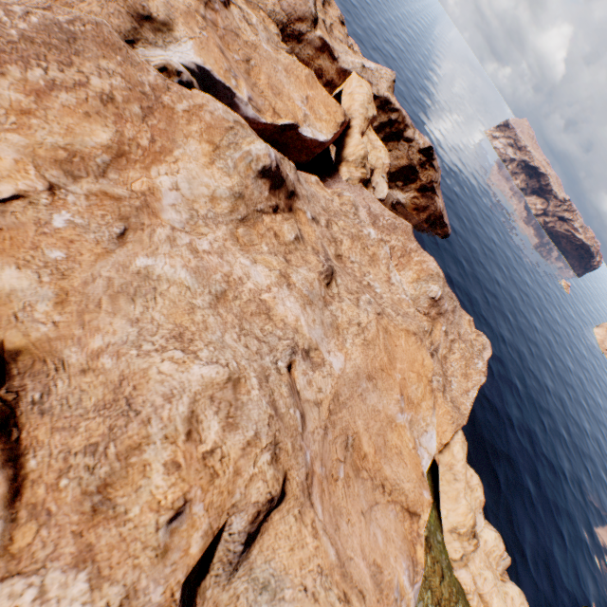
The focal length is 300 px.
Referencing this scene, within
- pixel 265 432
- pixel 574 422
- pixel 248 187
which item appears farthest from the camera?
pixel 574 422

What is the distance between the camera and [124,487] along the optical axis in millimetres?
9773

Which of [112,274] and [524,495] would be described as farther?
[524,495]

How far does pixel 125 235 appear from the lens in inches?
591

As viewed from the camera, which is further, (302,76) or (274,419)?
(302,76)

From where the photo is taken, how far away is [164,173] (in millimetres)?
17656

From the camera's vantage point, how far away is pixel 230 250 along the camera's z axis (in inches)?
730

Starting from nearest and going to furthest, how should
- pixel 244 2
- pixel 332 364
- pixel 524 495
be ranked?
1. pixel 332 364
2. pixel 244 2
3. pixel 524 495

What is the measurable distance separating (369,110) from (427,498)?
48.1m

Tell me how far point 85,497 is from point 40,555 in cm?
159

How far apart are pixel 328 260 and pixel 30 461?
1962 cm

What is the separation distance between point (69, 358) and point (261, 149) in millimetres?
16314

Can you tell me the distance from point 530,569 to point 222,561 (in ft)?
175

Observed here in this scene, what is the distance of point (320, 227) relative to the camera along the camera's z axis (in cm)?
2598

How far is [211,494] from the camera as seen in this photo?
11.1 metres

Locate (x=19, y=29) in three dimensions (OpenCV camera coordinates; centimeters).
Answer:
(-1319, -1271, 1409)

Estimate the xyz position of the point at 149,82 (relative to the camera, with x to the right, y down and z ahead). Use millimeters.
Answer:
(-9236, -13214, 18188)

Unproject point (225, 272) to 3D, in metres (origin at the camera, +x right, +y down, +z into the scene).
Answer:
(-4.47, -1.76, 17.34)

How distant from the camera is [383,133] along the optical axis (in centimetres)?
5422

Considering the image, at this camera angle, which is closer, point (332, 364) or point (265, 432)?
point (265, 432)

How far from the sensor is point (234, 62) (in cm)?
2905

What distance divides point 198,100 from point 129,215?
1068 cm

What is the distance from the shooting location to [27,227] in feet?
41.0
